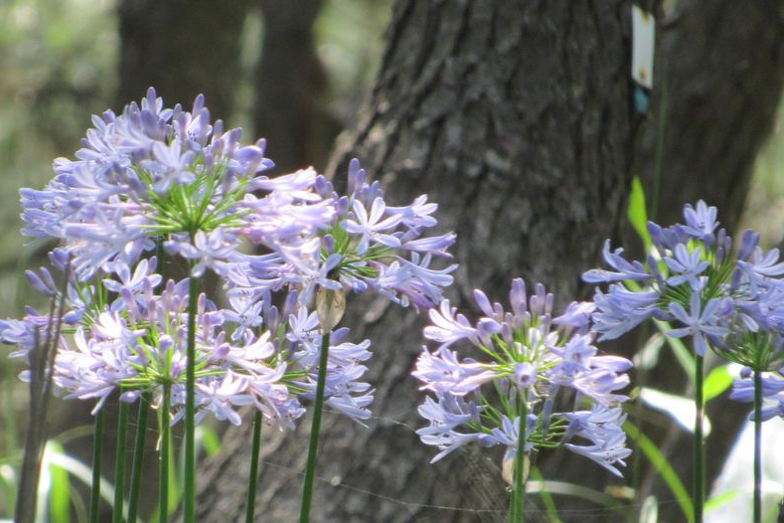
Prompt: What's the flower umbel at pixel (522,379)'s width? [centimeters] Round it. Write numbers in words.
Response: sixteen centimetres

